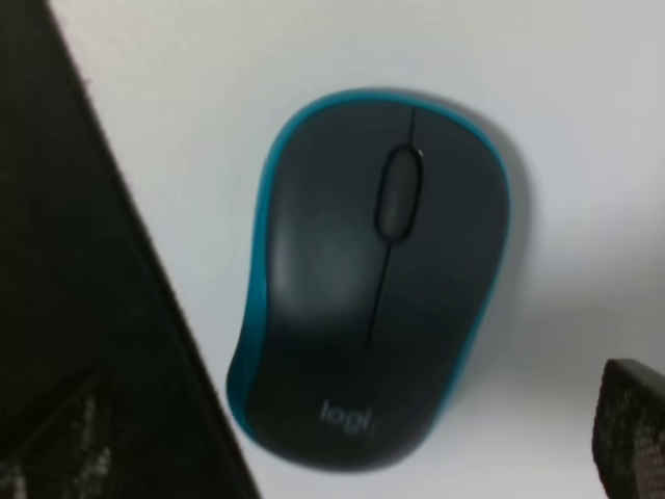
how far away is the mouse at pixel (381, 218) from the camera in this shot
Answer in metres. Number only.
0.130
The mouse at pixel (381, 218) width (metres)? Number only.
0.053
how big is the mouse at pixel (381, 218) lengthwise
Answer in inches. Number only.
3.4
